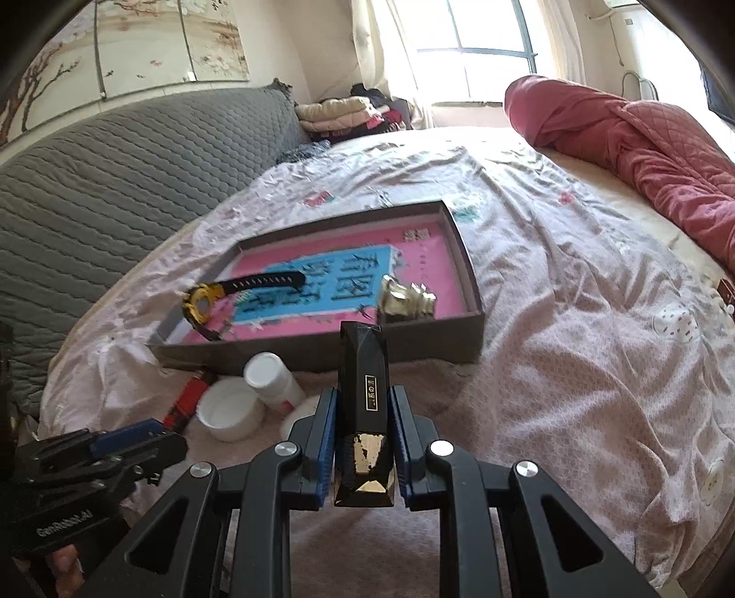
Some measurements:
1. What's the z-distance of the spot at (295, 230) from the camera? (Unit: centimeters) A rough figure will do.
37
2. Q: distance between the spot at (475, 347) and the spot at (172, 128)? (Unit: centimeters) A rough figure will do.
116
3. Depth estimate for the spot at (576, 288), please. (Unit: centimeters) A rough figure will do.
20
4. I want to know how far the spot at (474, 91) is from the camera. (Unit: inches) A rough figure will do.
88
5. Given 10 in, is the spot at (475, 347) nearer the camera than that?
yes
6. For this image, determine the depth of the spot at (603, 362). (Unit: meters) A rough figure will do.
0.13
